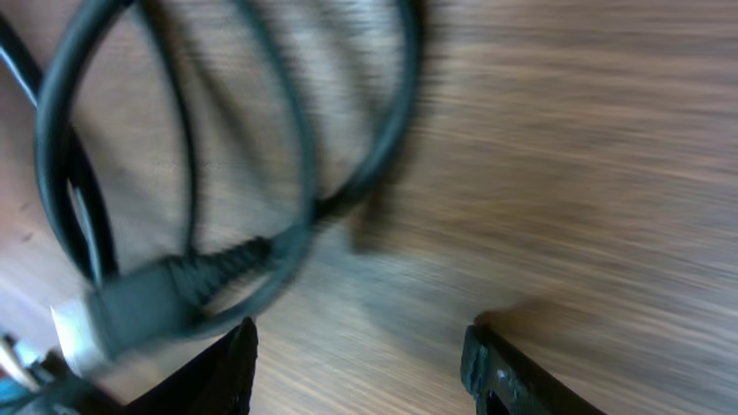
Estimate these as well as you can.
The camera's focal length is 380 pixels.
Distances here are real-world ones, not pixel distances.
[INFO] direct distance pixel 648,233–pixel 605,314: 2.1 cm.
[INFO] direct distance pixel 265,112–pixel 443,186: 5.0 cm.
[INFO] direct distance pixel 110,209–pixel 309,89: 13.5 cm.
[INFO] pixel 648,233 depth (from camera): 6.6 cm.
